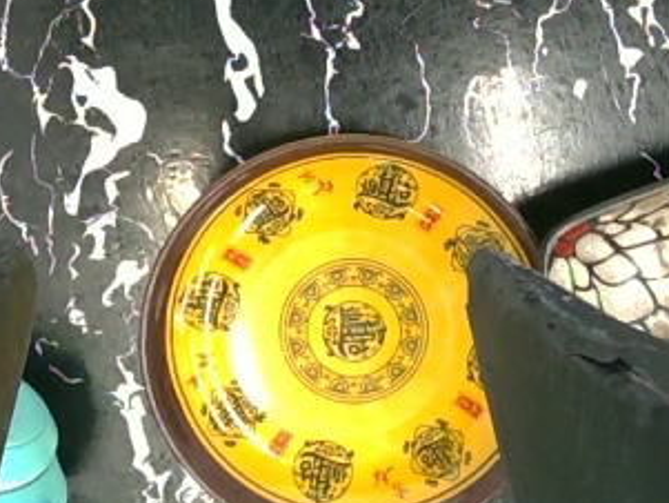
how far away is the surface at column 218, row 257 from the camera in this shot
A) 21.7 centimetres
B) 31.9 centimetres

B) 31.9 centimetres

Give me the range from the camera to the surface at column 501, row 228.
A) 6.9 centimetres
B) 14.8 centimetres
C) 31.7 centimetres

C) 31.7 centimetres

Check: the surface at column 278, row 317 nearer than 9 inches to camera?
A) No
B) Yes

A) No

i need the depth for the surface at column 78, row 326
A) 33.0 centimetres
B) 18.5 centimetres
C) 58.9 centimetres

A) 33.0 centimetres

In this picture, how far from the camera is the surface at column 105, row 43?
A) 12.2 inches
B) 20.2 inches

A) 12.2 inches

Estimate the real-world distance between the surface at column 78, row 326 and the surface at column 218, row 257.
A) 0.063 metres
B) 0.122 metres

A) 0.063 metres

